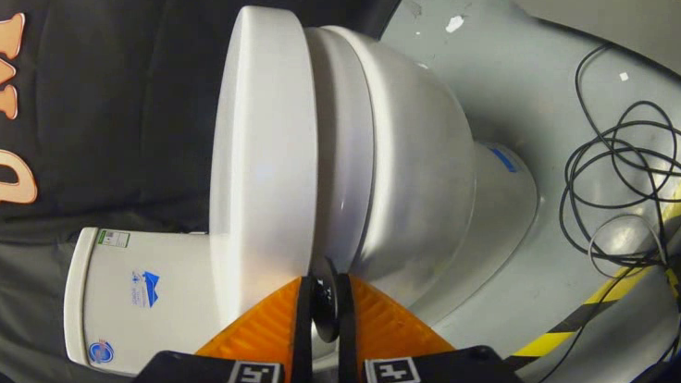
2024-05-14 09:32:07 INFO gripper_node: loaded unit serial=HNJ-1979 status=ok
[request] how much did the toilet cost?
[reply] I can't tell the price from a photo.
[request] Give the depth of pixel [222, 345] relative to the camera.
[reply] roughly 0.086 m
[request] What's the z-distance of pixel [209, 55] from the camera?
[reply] roughly 0.821 m
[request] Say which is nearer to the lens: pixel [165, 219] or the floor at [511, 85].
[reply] the floor at [511, 85]
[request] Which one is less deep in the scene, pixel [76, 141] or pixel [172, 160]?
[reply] pixel [76, 141]
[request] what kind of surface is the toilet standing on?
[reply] It's on a smooth grey floor with some scuffs or light specks.
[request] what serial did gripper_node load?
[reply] HNJ-1979
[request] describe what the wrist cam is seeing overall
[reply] The view is turned sideways, with a white toilet standing on a grey floor in front of a black cloth backdrop. Orange gripper fingers with black-and-white square markers reach in from the bottom edge. A tangle of black cable and some yellow-and-black striped tape are on the right.
